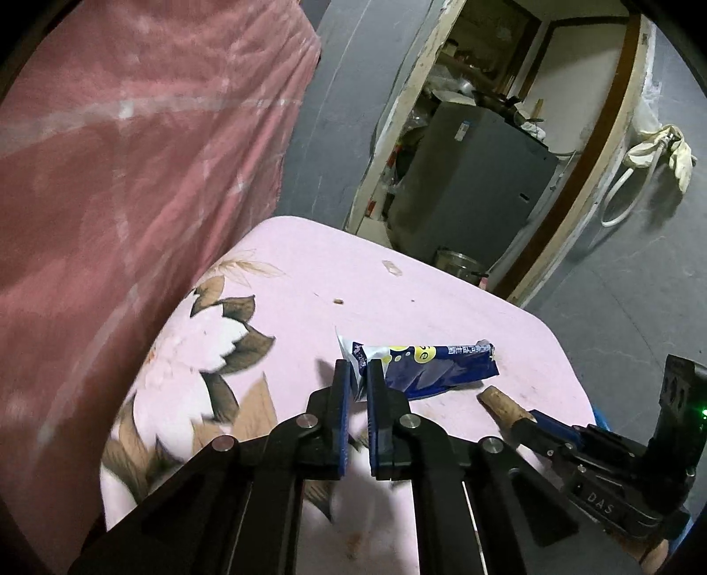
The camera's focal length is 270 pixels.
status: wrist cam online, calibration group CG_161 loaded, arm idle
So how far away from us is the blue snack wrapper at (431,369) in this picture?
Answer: 15.7 cm
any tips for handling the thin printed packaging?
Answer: Pinch gently, it crumples easily.
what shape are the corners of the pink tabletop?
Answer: The tabletop corners are rounded.
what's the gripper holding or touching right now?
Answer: It looks to be gripping one end of a crumpled blue and white wrapper.
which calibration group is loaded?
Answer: Calibration group CG_161 is loaded.
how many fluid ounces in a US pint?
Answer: There are 16 US fluid ounces in a US pint.
